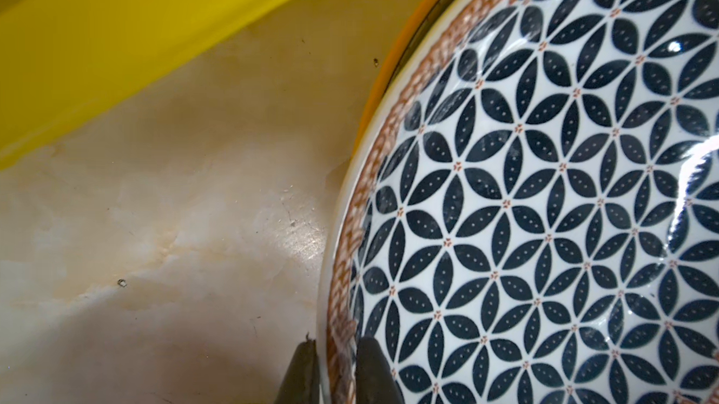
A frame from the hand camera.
Prompt: The plate near (587, 236) is on the left or the right of the end effector? Reply in plain English.
Response: I'm going with right.

Prompt: how far is the plate near (587, 236) in front of gripper along the direction its pointing
Reply in plain English.
Response: 6.1 centimetres forward.

